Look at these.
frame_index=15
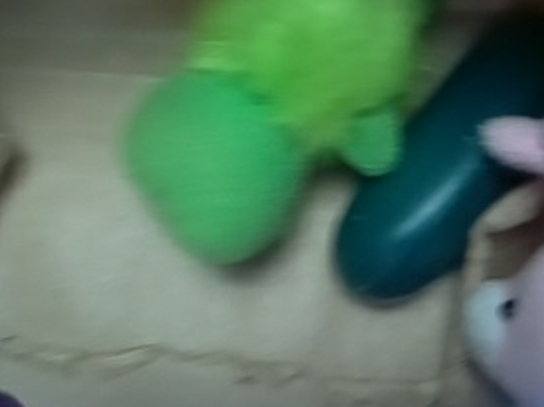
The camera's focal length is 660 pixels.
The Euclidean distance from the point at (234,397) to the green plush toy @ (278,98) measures 6 cm.
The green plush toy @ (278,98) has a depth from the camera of 11 cm.
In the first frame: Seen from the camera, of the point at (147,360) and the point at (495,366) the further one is the point at (147,360).
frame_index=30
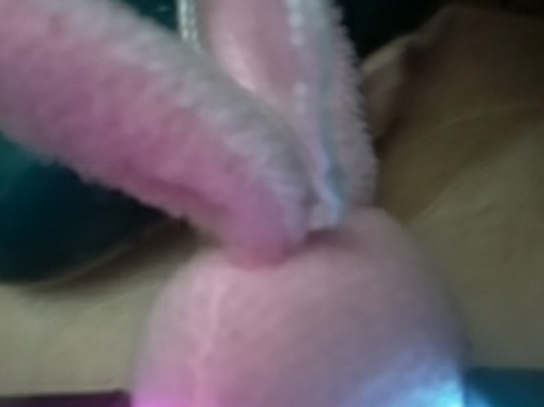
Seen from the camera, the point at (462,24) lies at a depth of 8 cm.
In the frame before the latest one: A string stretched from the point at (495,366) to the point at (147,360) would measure 7 cm.
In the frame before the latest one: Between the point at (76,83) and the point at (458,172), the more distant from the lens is the point at (76,83).
